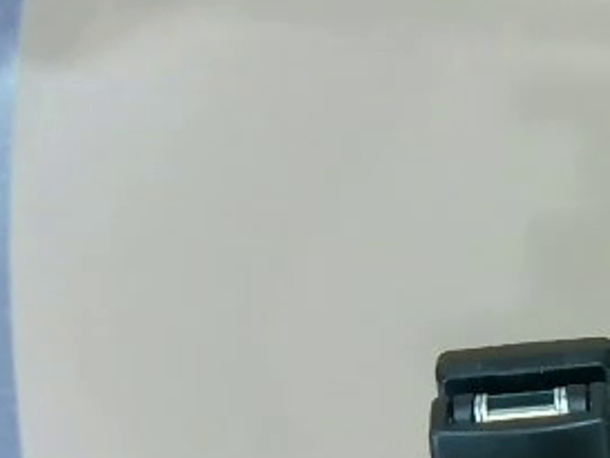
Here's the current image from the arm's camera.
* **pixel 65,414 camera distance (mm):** 491
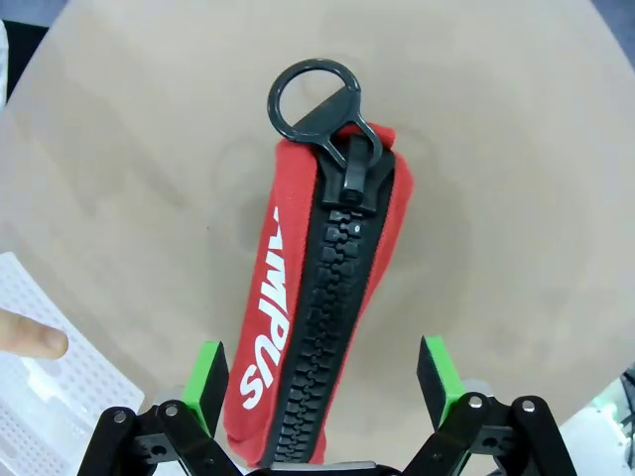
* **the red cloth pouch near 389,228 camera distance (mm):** 148
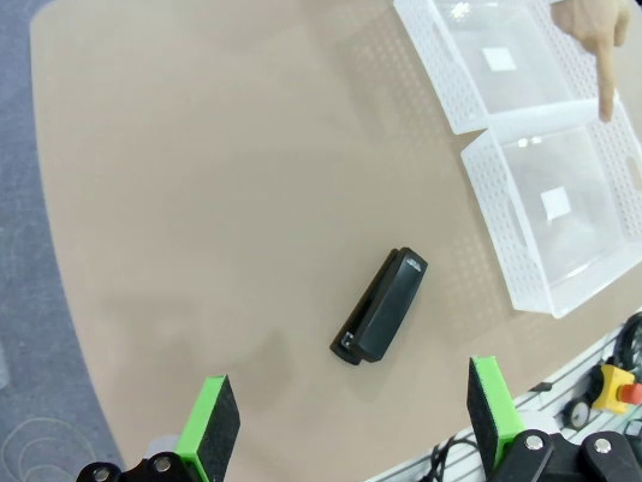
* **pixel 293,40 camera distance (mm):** 450
